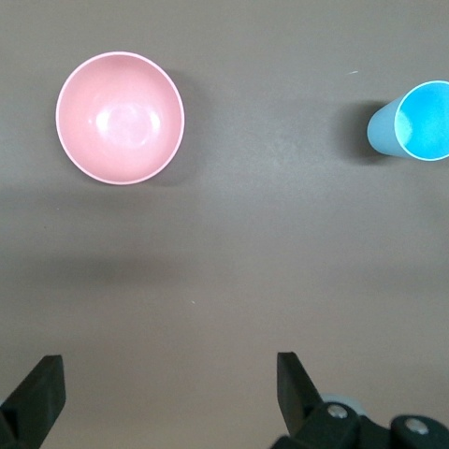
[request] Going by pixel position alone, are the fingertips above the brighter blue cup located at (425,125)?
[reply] no
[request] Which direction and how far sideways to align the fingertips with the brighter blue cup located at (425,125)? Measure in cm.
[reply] 27.3 cm to the right
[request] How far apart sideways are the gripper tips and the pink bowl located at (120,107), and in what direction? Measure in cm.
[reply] 7.3 cm to the left
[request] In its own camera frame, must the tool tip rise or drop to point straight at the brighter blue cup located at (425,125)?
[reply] up
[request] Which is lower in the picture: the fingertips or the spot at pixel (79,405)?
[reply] the spot at pixel (79,405)
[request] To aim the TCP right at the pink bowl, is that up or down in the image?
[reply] up
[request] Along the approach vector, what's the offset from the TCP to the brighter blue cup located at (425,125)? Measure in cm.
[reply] around 25.7 cm
